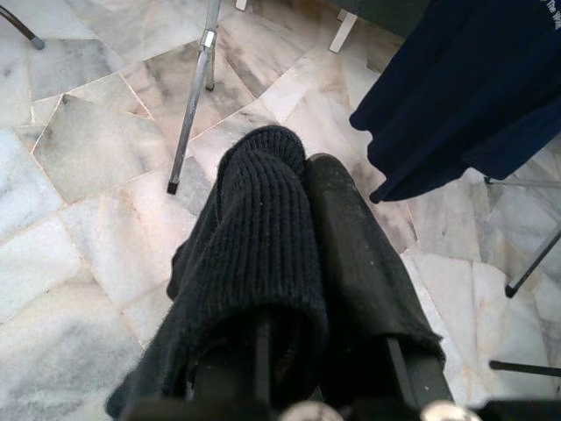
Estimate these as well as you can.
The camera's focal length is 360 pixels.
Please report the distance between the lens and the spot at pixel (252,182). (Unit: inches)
approximately 2.7 inches
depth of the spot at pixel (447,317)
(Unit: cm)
approximately 97.9 centimeters
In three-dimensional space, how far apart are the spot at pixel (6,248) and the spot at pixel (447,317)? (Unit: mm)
approximately 1076 millimeters
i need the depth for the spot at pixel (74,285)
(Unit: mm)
approximately 735 millimeters
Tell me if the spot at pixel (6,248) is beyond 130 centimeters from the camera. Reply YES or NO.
NO
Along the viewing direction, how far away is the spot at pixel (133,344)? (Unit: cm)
approximately 72.2 centimeters
